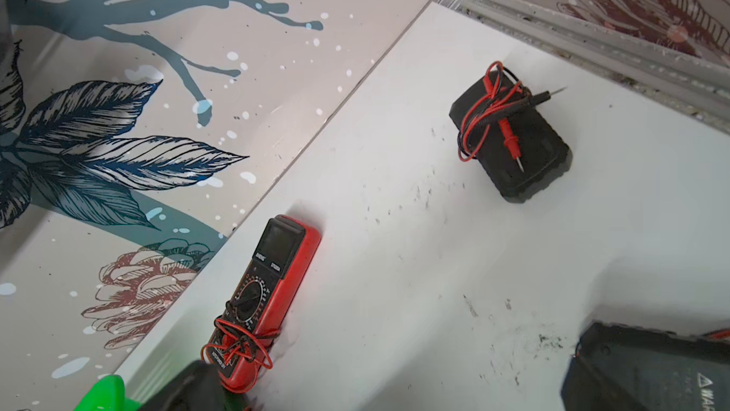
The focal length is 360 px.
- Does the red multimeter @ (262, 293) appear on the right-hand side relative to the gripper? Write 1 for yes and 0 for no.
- 0
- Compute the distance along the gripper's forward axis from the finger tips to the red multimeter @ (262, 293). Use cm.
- 26.7 centimetres
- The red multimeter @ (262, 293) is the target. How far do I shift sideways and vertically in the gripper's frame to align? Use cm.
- left: 15.6 centimetres and down: 23.3 centimetres
